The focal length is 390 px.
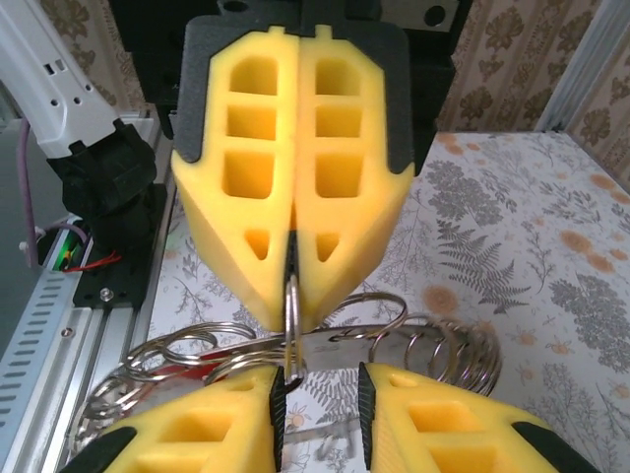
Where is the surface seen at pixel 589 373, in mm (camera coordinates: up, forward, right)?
(-142, 391, 280)

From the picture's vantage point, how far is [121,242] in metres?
0.433

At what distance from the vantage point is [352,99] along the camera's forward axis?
0.281 ft

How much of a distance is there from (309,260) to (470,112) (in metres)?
0.804

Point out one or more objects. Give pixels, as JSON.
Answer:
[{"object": "thin keyring", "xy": [291, 296]}]

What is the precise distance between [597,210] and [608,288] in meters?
0.159

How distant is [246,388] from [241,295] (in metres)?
0.019

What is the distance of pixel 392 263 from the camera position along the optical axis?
47.8cm

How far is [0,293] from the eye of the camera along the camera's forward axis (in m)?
0.412

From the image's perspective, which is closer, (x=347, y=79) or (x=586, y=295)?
(x=347, y=79)

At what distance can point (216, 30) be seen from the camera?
0.087m

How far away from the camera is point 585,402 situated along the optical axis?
0.371 metres

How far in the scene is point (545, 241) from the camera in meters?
0.521

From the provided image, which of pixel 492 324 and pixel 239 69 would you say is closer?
pixel 239 69

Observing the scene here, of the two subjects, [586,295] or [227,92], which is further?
[586,295]

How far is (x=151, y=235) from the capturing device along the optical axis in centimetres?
46.8

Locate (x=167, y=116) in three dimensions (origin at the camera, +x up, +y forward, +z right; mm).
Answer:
(44, 140, -55)

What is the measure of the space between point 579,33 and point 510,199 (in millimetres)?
367
